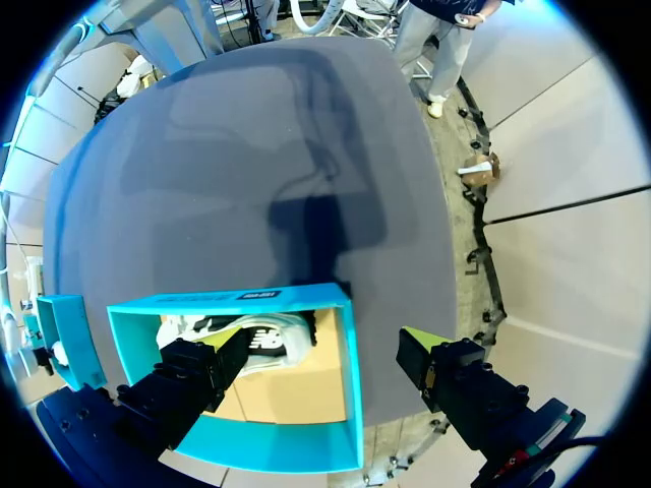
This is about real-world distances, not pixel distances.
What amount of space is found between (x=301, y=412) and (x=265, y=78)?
2.351ft

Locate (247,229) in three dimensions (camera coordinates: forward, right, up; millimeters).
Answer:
(350, -130, 33)

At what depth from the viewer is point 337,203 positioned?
35.8 cm

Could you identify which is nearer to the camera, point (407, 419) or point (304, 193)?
point (304, 193)

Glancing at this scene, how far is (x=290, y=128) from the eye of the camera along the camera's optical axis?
36.2 cm

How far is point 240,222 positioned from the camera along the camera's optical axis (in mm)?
350

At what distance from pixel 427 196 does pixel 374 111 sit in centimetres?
20.7

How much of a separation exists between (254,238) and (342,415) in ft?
1.250

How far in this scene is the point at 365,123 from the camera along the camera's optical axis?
368mm

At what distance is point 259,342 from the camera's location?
0.962 feet

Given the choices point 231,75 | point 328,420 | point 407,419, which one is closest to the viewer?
point 328,420

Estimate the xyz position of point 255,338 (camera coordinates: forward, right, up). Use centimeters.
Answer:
(29.5, -10.3, -13.5)

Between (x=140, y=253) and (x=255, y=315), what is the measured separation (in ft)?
1.068

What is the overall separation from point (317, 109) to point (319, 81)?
0.089 meters

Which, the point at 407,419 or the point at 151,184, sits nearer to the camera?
the point at 151,184

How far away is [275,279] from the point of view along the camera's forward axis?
0.348 m

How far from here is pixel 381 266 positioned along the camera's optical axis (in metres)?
0.356

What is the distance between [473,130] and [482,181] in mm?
632

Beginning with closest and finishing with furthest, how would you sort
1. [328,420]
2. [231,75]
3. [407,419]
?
[328,420], [231,75], [407,419]

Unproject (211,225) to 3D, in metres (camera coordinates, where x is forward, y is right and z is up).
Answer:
(0.348, -0.203, 0.043)

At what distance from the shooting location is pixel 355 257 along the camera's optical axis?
1.164 feet

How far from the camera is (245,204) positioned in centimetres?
35.2
